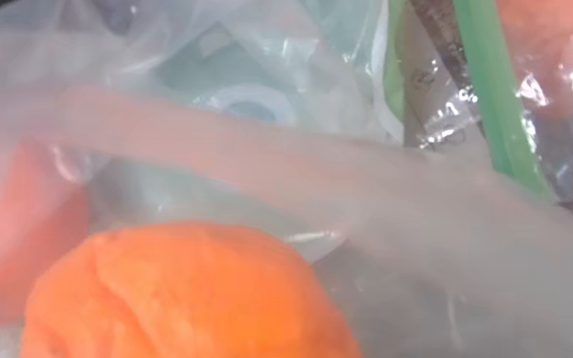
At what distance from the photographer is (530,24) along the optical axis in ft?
0.558

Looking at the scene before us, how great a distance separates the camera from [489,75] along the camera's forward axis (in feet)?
0.547

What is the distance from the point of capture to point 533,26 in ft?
0.557

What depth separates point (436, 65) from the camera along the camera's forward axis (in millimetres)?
234
